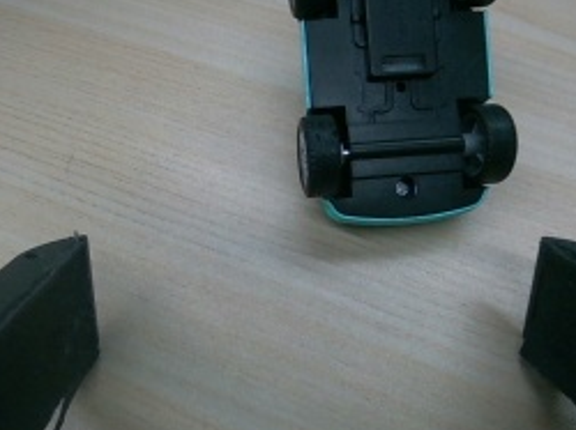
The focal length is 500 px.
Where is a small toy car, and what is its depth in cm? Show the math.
Location: (406, 139)
Endpoints: (308, 88), (490, 83)
Size in the image = √((490 - 308)² + (88 - 83)²) = 182 px
Real size ≈ 3.8 cm
Depth = focal length · real size / size in the image = 500 · 3.8 / 182 = 10.4 cm
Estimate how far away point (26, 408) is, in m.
0.064
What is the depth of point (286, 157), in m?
0.122
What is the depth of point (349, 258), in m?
0.109
